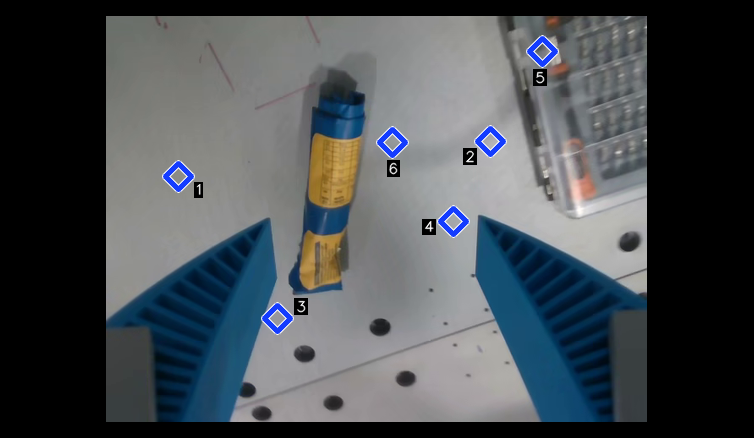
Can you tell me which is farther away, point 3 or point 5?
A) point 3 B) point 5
A
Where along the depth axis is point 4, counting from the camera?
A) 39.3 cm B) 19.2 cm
A
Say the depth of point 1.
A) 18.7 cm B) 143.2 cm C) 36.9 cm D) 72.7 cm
C
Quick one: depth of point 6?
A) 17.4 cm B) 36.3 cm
B
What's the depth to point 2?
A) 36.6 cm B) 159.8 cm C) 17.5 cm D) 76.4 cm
A
